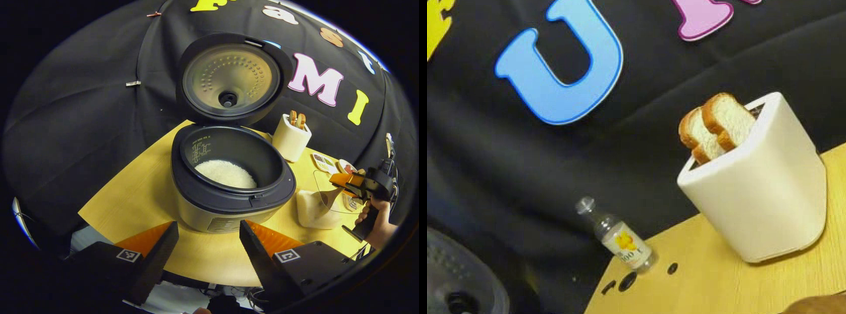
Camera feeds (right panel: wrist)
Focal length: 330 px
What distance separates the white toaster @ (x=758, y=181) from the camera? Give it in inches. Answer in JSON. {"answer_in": 12.4}
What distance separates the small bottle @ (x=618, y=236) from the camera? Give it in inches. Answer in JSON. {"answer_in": 23.0}
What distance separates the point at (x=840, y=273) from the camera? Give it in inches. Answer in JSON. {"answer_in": 10.3}
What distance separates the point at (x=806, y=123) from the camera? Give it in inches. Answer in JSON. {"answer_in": 22.3}
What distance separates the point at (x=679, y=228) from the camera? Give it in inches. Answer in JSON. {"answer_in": 26.6}
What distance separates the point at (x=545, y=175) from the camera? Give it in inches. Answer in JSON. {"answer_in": 32.1}
